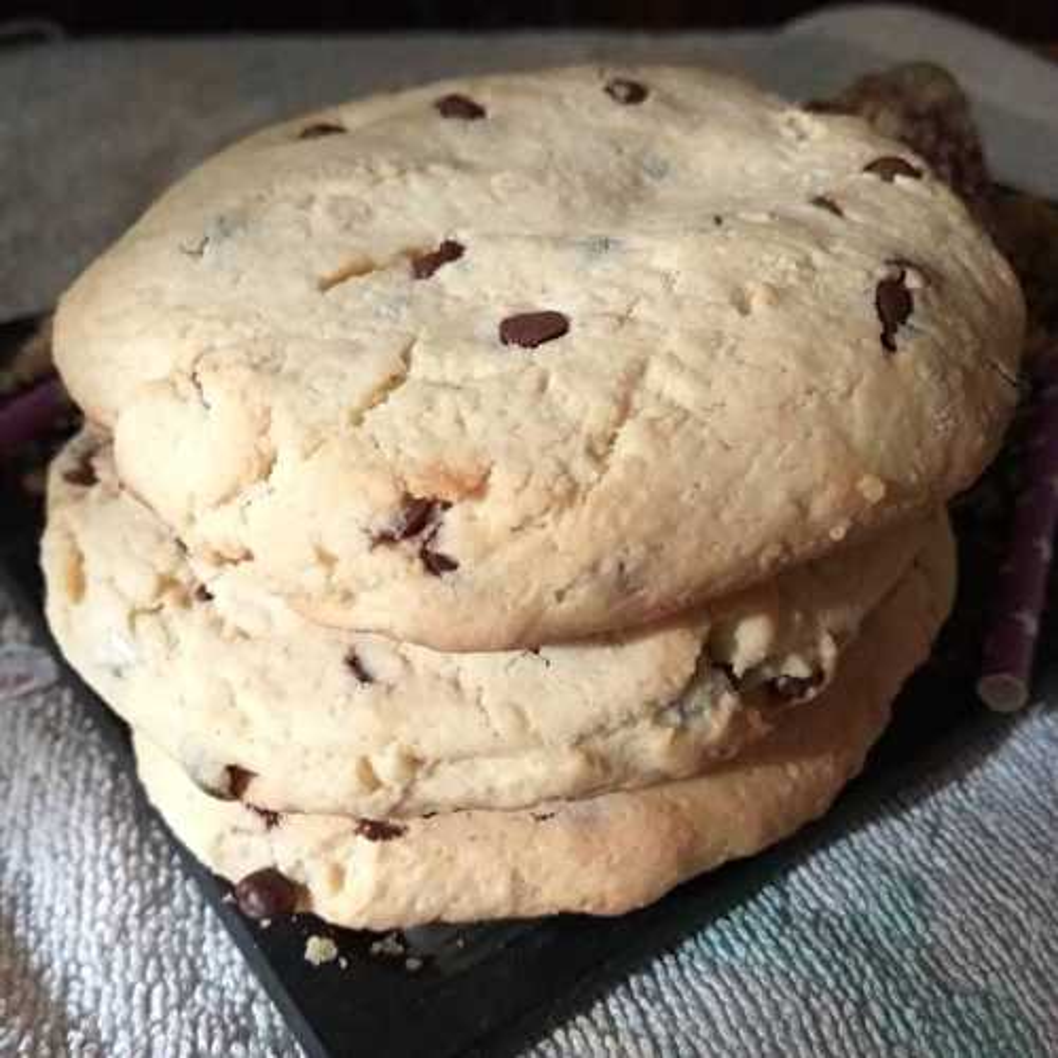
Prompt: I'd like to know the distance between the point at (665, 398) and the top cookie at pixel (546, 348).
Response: 0.013m

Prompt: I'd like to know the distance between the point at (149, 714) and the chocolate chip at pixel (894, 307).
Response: 0.090m

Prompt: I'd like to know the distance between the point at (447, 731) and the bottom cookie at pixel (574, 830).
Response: 0.023m

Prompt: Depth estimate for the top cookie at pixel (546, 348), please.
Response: 0.256m

